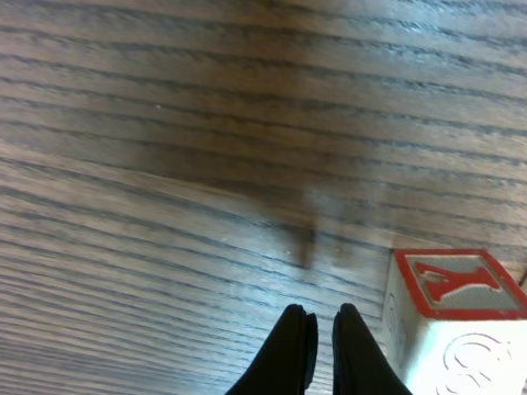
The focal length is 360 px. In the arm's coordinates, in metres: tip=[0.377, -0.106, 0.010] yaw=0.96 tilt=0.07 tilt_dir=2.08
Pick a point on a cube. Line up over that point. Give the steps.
Cube: pixel (462, 323)
Going straight down, the gripper lands at: (307, 284)
Offset right in the picture ≈ 0.034 m
Offset up in the picture ≈ 0.012 m (measured in the arm's xy plane; from this camera angle, the point appears below the landing spot)
Picture right, in the arm's axes = (cos(yaw), sin(yaw)) = (cos(0.96), sin(0.96)) = (0.574, 0.819)
Picture up, in the arm's axes = (-sin(yaw), cos(yaw)) = (-0.819, 0.574)
Move = offset right × picture right + offset up × picture up = 0.034 × (0.574, 0.819) + 0.012 × (-0.819, 0.574) = (0.010, 0.035) m
New position = tip + move = (0.377, -0.106) + (0.010, 0.035) = (0.387, -0.071) m
Length of the move = √(0.010² + 0.035²) = 0.036 m
Lined up before the move (within 0.02 m)? 0.036 ≥ 0.02, so no
